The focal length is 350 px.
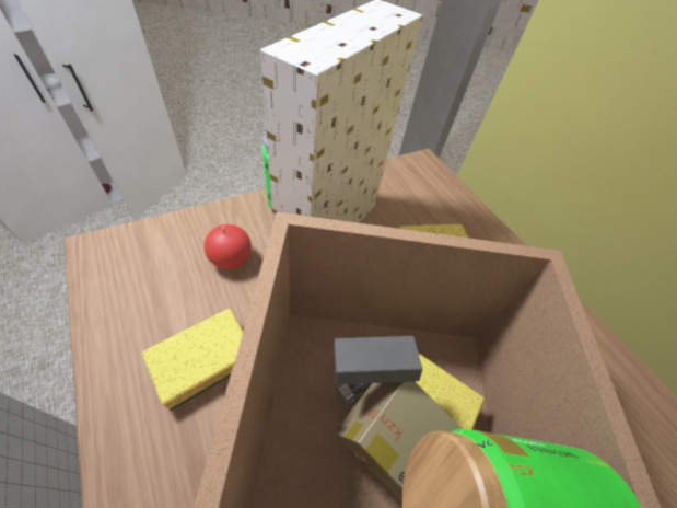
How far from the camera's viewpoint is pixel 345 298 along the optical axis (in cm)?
39.0

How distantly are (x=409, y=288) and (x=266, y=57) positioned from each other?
24.8cm

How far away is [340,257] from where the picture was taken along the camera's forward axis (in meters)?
0.332

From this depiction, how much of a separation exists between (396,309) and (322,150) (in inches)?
7.70

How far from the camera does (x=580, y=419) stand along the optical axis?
0.249 metres

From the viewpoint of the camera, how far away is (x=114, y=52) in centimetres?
127.2

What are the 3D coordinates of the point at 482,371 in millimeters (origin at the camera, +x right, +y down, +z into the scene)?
(170, 138, 404)

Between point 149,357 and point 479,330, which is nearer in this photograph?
point 149,357

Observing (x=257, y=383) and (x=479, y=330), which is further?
(x=479, y=330)

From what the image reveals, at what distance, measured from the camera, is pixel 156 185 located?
1.716 meters

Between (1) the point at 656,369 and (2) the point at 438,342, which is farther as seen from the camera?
(1) the point at 656,369

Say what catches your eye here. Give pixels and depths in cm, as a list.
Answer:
- sponge (194, 359): 36.3 cm
- box (336, 110): 30.4 cm
- block (376, 360): 27.6 cm

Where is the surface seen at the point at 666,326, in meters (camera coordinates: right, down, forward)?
(0.508, 0.112, 0.529)

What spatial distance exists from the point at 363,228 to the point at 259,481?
0.255 m

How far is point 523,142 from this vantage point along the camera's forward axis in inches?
25.63

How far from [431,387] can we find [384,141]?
0.301 metres

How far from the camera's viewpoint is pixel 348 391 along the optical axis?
1.165ft

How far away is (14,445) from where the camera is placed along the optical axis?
65.5 centimetres
